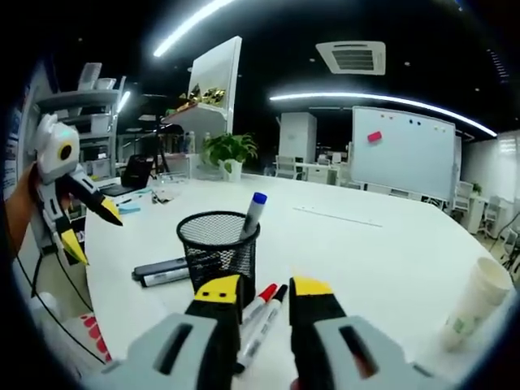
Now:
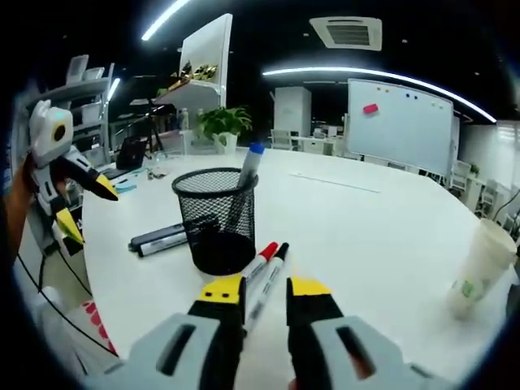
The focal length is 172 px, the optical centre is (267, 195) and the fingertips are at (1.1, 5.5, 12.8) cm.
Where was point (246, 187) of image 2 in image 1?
[248, 240]
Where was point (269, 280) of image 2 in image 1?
[267, 321]
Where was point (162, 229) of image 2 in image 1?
[165, 262]
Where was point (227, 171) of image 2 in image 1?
[231, 214]
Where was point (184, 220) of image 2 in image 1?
[187, 255]
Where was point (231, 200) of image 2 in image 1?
[233, 251]
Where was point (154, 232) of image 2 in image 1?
[157, 264]
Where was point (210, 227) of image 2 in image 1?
[212, 265]
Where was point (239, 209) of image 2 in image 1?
[241, 252]
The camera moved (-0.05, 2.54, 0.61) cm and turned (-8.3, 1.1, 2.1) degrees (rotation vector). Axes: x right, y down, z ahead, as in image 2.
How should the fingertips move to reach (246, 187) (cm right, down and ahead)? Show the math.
Same point in image 1: (248, 240)
Lens distortion: too large to triangulate
Estimated depth ≈ 14.5 cm
Right of the camera = (x − centre x) × depth ÷ focal length = (246 − 267) × 14.5 ÷ 172 = -1.8 cm
Down from the camera = (y − centre y) × depth ÷ focal length = (187 − 195) × 14.5 ÷ 172 = -0.7 cm
From the fingertips = (right, down, depth) − fingertips = (-1.8, -0.7, 14.5) − (1.1, 5.5, 12.8) = (-2.9, -6.2, 1.7) cm
Is that point where the fingertips would close? no
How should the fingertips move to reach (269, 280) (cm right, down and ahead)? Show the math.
Same point in image 1: (267, 321)
Lens distortion: too large to triangulate
Estimated depth ≈ 15.2 cm
Right of the camera ≈ 0.2 cm
Down from the camera ≈ 8.3 cm
From the fingertips = (right, down, depth) − fingertips = (0.2, 8.3, 15.2) − (1.1, 5.5, 12.8) = (-0.9, 2.8, 2.4) cm
Is that point where the fingertips would close? no
